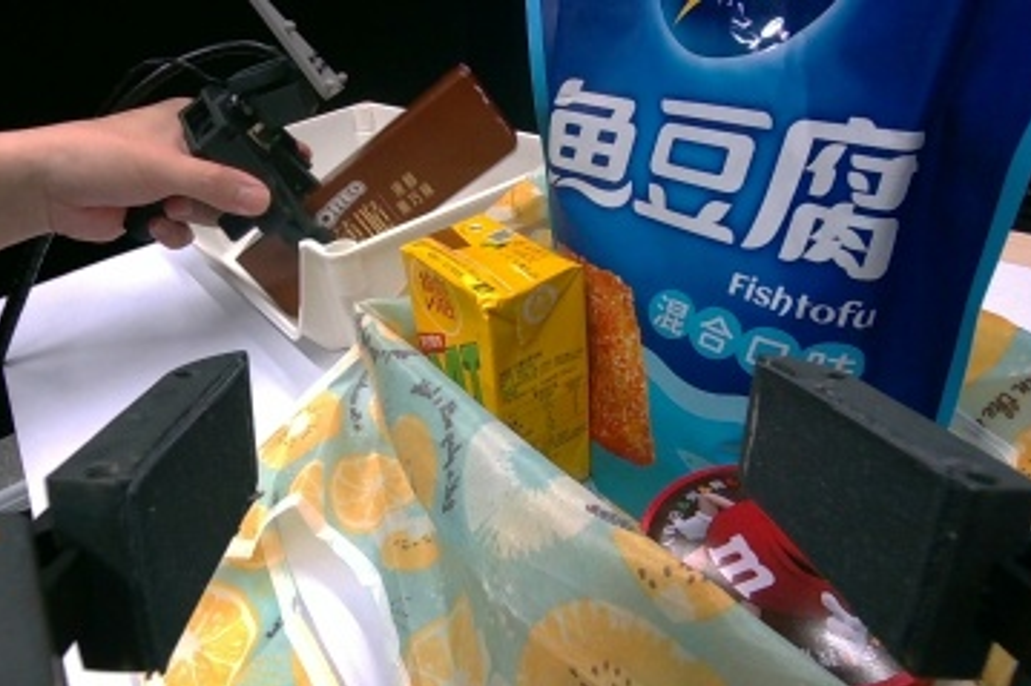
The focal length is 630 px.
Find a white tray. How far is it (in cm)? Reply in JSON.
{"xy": [351, 271], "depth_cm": 32.2}
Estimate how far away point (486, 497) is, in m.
0.153
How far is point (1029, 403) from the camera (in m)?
0.146
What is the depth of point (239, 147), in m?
0.351
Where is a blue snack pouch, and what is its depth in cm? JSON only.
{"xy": [794, 144], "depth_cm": 15.4}
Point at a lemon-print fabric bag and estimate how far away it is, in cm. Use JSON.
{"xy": [541, 595], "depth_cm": 13.5}
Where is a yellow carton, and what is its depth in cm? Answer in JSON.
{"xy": [495, 288], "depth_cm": 20.3}
